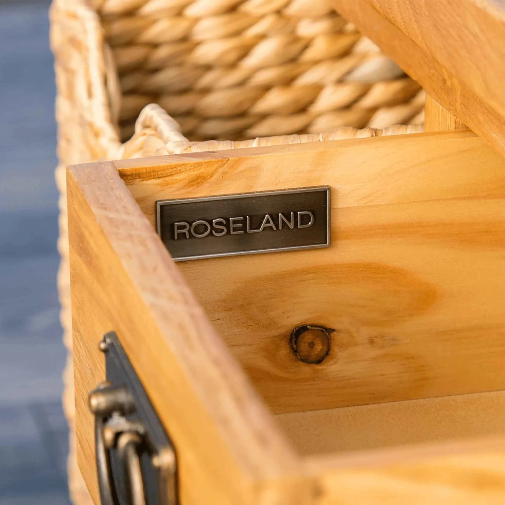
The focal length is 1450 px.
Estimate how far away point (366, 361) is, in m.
0.423
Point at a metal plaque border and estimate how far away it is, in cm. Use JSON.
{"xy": [249, 195], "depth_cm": 38.7}
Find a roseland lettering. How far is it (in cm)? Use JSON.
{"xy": [242, 224], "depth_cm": 39.2}
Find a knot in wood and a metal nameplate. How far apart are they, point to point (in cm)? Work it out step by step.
Knot in wood: at (311, 343), depth: about 41.6 cm
Metal nameplate: at (245, 223), depth: about 39.2 cm
Gap across the image: about 3.8 cm
Depth gap = 41.6 - 39.2 = 2.4 cm
Distance = sqrt(gap across the image^2 + depth gap^2) = sqrt(3.8^2 + 2.4^2) = 4.5 cm
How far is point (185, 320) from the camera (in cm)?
28.9
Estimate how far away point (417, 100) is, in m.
0.584
